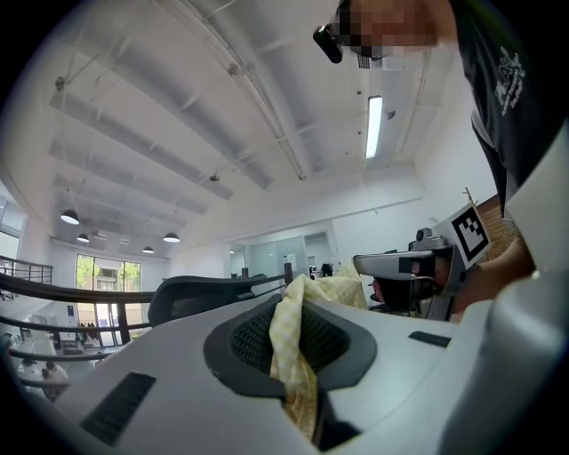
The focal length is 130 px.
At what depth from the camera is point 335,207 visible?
10.416 ft

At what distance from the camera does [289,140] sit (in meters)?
2.346

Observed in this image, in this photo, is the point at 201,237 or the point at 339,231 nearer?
the point at 339,231

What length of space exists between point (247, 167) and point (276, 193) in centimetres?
110.8

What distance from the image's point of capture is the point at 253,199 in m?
4.124

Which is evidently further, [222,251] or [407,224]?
[222,251]

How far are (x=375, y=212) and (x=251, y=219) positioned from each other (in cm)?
341.5

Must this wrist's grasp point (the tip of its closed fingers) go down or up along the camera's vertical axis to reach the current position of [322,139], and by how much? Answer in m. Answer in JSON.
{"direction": "up", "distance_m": 1.943}

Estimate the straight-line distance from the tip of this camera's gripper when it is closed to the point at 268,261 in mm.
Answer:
5785

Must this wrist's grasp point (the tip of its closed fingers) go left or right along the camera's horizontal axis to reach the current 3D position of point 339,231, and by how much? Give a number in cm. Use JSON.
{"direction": "right", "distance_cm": 129.4}

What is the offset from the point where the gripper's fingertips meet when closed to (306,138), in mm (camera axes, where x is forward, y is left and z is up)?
(2344, -433, 1925)

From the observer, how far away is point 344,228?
305.2 centimetres

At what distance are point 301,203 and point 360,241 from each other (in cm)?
175.5

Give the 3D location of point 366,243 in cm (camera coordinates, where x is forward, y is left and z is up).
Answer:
(282.8, -190.0, -34.4)

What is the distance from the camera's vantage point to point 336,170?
3291mm

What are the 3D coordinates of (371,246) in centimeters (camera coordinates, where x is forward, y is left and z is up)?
(277.9, -199.4, -42.5)

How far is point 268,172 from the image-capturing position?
3.528m

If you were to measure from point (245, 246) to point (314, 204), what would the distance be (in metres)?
3.905

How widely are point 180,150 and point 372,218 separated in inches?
184.70

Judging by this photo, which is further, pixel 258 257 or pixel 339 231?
pixel 258 257

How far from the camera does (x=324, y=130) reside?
2267 millimetres

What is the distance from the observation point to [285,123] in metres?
1.987

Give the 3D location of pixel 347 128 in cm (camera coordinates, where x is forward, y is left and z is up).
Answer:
(218.8, -125.1, 201.6)

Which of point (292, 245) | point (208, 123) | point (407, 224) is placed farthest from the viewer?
point (292, 245)

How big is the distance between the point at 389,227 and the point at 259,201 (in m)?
3.606

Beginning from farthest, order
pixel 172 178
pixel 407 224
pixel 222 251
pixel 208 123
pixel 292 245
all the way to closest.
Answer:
pixel 292 245, pixel 222 251, pixel 172 178, pixel 407 224, pixel 208 123

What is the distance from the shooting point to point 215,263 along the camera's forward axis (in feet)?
15.064
